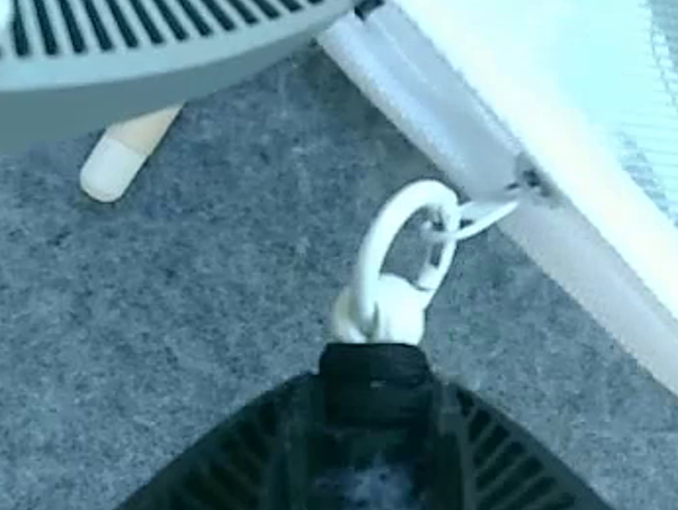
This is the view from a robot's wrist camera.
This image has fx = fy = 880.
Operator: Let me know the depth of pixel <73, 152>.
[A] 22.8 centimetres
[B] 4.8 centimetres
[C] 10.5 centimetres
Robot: A
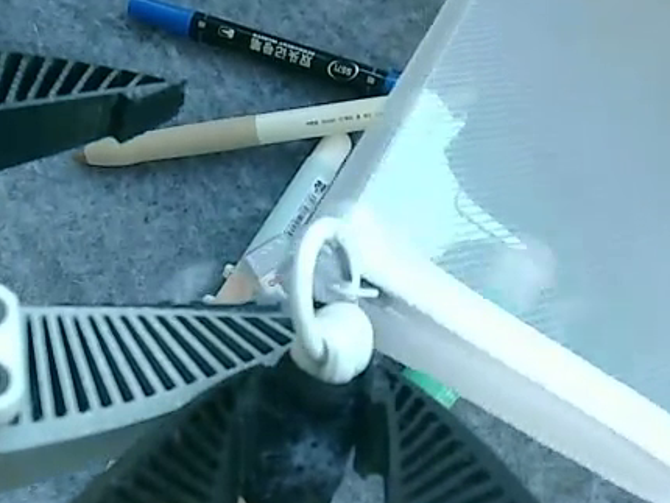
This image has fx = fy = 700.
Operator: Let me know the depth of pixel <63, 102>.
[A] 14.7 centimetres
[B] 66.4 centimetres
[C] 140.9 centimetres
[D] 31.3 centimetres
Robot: A
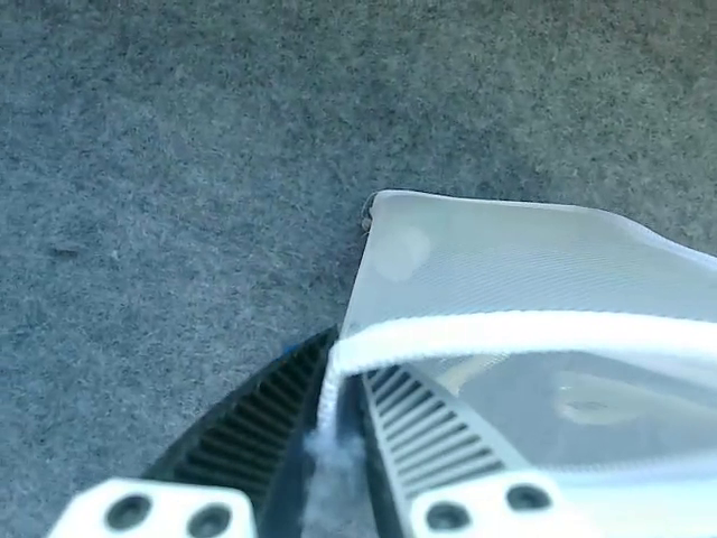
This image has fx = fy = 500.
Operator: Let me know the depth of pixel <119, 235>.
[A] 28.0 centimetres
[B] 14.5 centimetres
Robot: A
